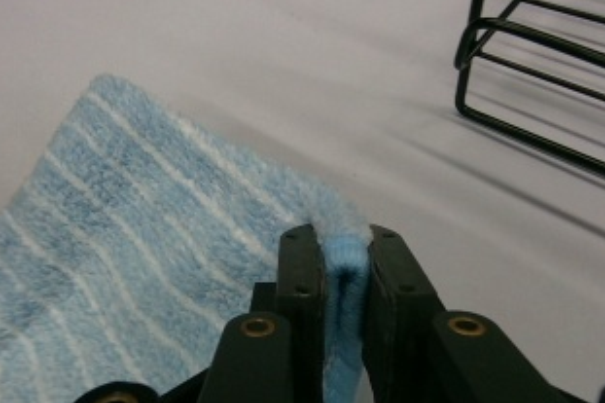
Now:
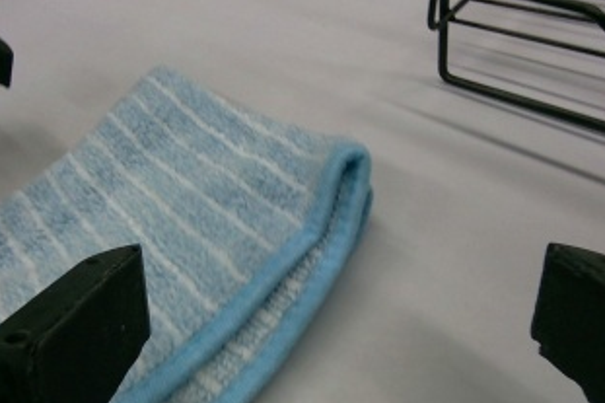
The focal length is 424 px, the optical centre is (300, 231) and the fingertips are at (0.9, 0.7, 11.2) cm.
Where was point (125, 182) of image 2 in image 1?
[90, 252]
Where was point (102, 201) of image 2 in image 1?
[68, 280]
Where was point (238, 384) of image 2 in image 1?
out of view
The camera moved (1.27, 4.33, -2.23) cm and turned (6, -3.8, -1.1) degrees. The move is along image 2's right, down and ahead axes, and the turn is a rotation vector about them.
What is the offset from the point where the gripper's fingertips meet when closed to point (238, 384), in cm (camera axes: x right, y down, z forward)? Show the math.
In image 1: out of view, so can't triangulate
Estimated depth ≈ 13.5 cm
Right of the camera = (x - centre x) * depth / focal length = (238 - 300) * 13.5 / 424 = -2.0 cm
Down from the camera = (y - centre y) * depth / focal length = (384 - 231) * 13.5 / 424 = 4.9 cm
From the fingertips = (right, down, depth) - fingertips = (-2.0, 4.9, 13.5) - (0.9, 0.7, 11.2) = (-2.9, 4.2, 2.3) cm
Between the fingers? no
